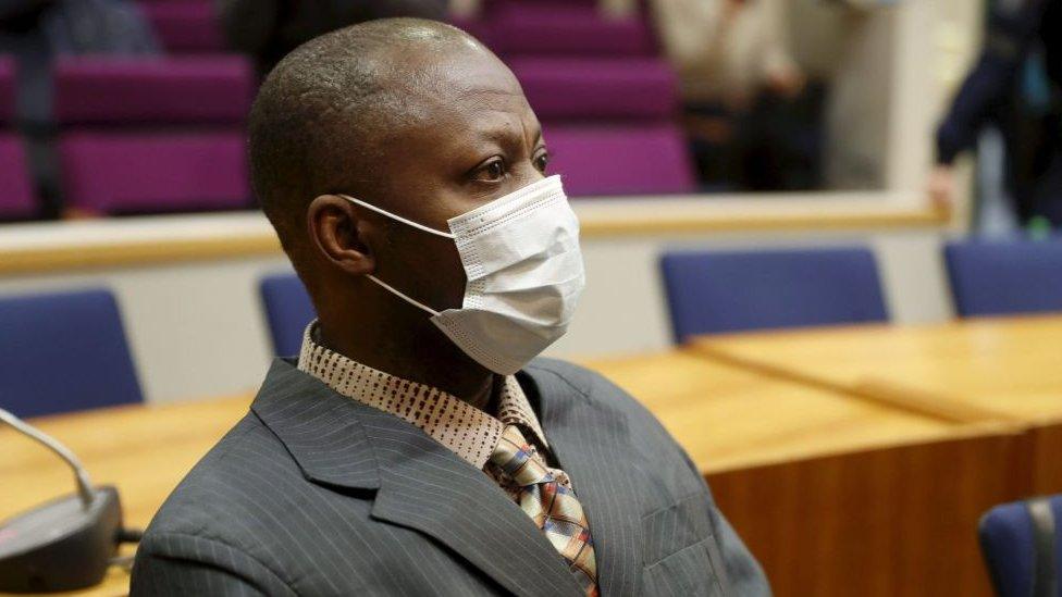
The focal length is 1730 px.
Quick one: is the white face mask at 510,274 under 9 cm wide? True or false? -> False.
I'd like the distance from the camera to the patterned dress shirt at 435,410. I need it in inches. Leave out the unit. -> 47.7
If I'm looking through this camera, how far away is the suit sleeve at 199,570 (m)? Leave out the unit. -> 1.061
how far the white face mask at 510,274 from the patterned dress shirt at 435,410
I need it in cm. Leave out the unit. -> 11.2
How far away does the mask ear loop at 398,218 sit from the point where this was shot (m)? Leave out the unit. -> 1.175
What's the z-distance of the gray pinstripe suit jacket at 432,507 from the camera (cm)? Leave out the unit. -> 114.5
